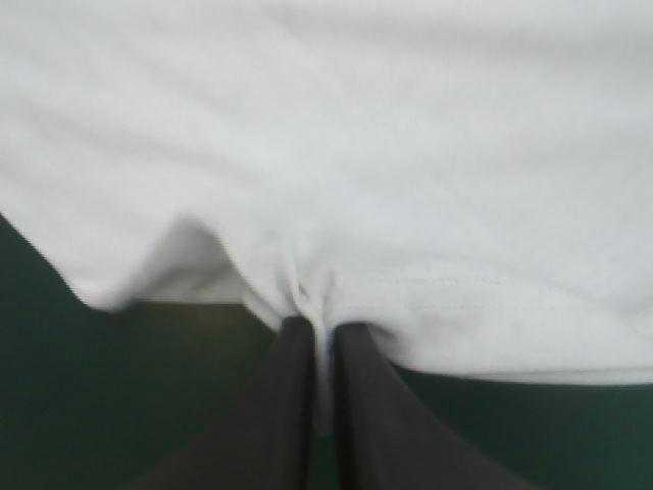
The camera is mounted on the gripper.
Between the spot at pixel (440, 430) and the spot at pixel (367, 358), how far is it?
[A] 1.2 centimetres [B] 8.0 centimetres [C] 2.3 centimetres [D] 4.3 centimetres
[C] 2.3 centimetres
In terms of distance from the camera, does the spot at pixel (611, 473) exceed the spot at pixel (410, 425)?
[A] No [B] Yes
[B] Yes
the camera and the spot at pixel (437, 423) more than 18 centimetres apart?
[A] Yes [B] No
[B] No
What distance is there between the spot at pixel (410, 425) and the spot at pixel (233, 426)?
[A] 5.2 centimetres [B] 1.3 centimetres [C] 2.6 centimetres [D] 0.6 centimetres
[C] 2.6 centimetres
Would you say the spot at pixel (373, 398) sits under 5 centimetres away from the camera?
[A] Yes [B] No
[B] No
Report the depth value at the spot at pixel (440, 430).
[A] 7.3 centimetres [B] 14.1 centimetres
[A] 7.3 centimetres
